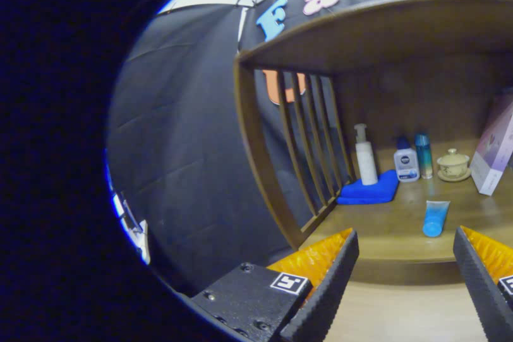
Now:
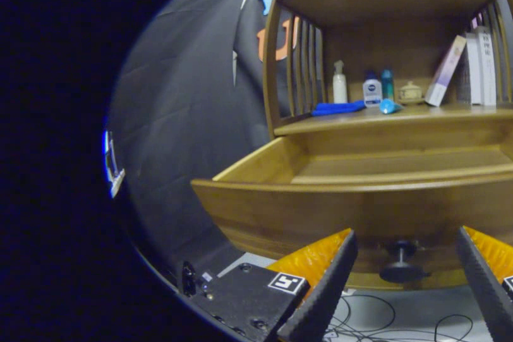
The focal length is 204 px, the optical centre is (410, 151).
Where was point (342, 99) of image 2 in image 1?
[371, 177]
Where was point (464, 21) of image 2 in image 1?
[512, 55]
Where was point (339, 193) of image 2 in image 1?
out of view
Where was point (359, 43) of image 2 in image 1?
[381, 94]
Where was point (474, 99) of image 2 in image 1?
out of view
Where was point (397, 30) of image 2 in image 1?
[428, 72]
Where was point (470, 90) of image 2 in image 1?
out of view
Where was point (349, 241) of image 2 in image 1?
on the gripper
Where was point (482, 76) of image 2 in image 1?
out of view
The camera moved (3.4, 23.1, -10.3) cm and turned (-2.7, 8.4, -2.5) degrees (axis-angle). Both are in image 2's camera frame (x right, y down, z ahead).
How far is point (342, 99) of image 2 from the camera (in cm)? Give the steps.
Same point in image 1: (371, 177)
Lens distortion: too large to triangulate
Depth ≈ 62.7 cm
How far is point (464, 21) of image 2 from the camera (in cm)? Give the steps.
Same point in image 1: (512, 55)
Lens distortion: too large to triangulate
Depth ≈ 58.3 cm
